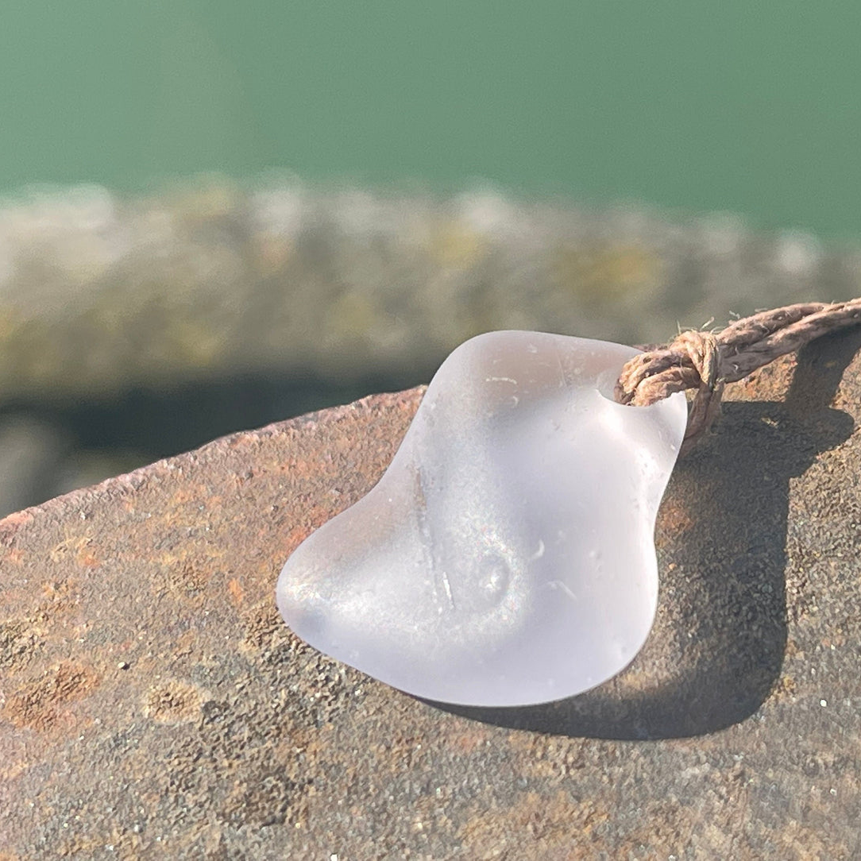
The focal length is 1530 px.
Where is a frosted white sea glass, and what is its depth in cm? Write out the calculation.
Pixel: (498, 531)
Endpoints: (368, 673), (636, 353)
Size in pixels = √((636 - 368)² + (673 - 353)²) = 417 px
True size ≈ 2.7 cm
Depth = focal length × true size / size in pixels = 1530 × 2.7 / 417 = 9.9 cm
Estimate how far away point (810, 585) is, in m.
0.10
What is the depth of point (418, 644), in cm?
9.6
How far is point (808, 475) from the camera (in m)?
0.11
